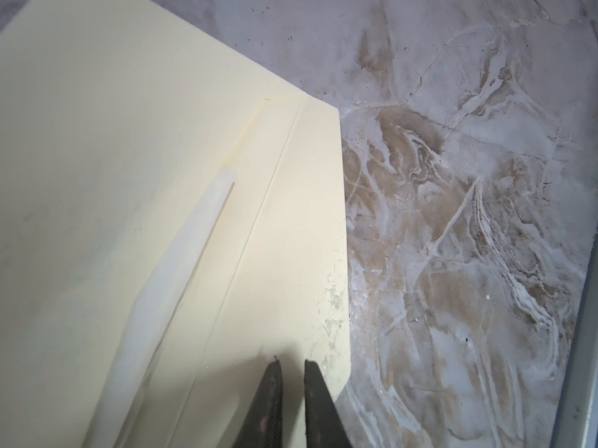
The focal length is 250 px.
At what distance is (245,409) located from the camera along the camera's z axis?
0.288ft

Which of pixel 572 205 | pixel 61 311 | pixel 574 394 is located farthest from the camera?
pixel 572 205

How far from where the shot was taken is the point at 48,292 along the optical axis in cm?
7.7

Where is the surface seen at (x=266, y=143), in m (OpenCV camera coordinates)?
(-0.015, -0.033, 0.115)

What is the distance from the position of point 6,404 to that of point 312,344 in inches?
3.80

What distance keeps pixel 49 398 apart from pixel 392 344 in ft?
0.414

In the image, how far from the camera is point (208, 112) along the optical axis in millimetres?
109

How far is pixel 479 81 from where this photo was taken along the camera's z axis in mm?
178

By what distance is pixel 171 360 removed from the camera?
83 millimetres

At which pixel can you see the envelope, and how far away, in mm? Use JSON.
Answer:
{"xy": [95, 194], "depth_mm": 88}

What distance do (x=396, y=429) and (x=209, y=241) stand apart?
11.0cm

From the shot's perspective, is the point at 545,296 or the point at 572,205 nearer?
the point at 545,296

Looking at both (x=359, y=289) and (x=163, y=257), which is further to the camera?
(x=359, y=289)

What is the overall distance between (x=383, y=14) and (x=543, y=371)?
0.712 feet

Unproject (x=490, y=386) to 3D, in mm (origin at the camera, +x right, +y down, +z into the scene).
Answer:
(98, 78, 127)

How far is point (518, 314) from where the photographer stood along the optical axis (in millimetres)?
143

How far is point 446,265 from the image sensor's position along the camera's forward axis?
0.442 feet

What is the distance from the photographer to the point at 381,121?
143 millimetres
